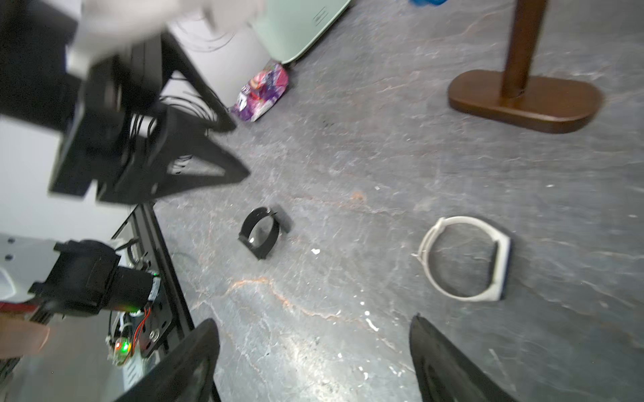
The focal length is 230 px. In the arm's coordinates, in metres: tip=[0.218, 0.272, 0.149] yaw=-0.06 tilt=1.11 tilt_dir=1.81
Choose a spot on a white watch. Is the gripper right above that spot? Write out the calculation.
White watch: at (464, 257)
Going straight down, the gripper lands at: (397, 342)
Gap right in the image: about 0.069 m
Gap up in the image: about 0.060 m
Image right, in the arm's axes = (cos(yaw), sin(yaw)) = (cos(-0.06), sin(-0.06)) = (0.998, -0.060)
Image up, in the arm's axes = (-sin(yaw), cos(yaw)) = (0.060, 0.998)
Move = gap right * image right + gap up * image up = 0.069 * (0.998, -0.060) + 0.060 * (0.060, 0.998) = (0.072, 0.056) m
Goal = tip + move = (0.218, 0.272) + (0.072, 0.056) = (0.290, 0.328) m
Length of the move = sqrt(0.072^2 + 0.056^2) = 0.091 m
Lined up (within 0.02 m)? 0.091 >= 0.02, so no
